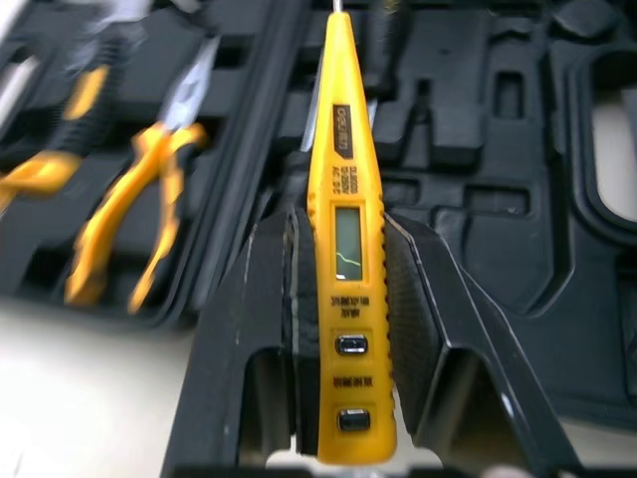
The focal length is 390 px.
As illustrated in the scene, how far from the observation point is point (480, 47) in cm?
19.9

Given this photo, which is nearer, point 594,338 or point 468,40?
point 594,338

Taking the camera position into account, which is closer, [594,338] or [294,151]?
[594,338]

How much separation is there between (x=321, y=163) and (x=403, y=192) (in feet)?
0.324

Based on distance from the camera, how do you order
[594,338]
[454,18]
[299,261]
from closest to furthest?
1. [299,261]
2. [594,338]
3. [454,18]

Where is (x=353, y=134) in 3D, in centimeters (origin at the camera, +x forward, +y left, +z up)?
(9.5, -0.9, 2.5)

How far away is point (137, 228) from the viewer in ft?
0.607

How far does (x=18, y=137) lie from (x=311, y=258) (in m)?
0.235

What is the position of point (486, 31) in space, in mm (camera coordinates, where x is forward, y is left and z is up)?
(204, -89, 109)

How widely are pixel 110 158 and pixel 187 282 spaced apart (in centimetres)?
9.0

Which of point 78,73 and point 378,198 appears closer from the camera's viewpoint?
point 378,198

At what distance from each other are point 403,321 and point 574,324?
106 millimetres

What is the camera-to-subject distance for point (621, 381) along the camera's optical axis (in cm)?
13.0

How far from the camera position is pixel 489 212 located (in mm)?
171

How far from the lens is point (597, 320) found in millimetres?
139

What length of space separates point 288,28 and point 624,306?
21.1 cm

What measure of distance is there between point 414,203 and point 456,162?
2.7cm

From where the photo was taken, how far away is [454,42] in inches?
8.06

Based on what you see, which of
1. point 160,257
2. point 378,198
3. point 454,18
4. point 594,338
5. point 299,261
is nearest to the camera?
point 299,261

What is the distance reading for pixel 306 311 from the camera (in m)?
0.061

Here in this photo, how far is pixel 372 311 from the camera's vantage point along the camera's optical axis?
0.079m

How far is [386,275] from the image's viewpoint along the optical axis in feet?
0.272

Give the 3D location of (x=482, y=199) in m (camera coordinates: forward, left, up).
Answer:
(0.177, -0.075, 0.018)
